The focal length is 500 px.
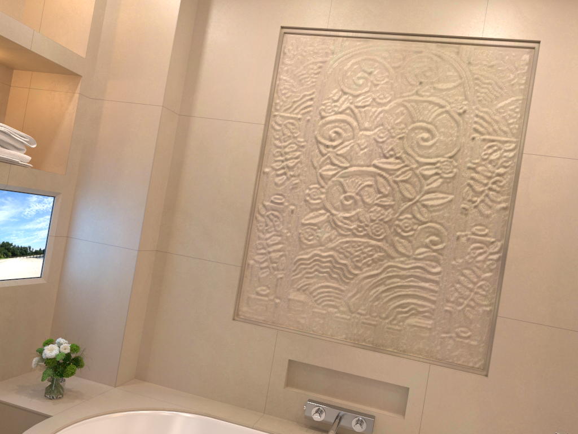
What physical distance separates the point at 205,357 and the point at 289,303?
454 mm

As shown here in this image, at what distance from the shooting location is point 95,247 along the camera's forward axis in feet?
7.33

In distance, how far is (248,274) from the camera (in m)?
2.23

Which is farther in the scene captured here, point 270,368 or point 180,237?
point 180,237

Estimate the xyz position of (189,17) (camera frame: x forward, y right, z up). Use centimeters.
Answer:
(230, -45, 91)

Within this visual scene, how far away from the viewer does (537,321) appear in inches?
74.9

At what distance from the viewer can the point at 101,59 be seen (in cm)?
229

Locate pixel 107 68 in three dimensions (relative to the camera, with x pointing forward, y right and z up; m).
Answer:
(2.27, -0.82, 0.68)

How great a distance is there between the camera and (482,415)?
1.93 m

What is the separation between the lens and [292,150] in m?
2.21

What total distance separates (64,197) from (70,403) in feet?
2.86

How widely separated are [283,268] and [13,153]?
1.17m

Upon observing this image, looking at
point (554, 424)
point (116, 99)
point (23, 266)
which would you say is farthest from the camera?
point (116, 99)

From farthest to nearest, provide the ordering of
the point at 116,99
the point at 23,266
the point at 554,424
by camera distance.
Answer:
1. the point at 116,99
2. the point at 23,266
3. the point at 554,424

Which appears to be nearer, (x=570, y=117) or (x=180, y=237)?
(x=570, y=117)

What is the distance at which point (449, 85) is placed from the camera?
206 cm

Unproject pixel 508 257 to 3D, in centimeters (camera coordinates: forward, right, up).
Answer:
(194, 85, -16)

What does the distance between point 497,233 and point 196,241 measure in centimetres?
128

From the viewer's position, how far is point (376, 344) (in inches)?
81.6

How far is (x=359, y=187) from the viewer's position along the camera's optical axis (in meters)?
2.13

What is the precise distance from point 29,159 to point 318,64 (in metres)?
1.27

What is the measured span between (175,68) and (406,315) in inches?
57.8

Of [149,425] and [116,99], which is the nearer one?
[149,425]
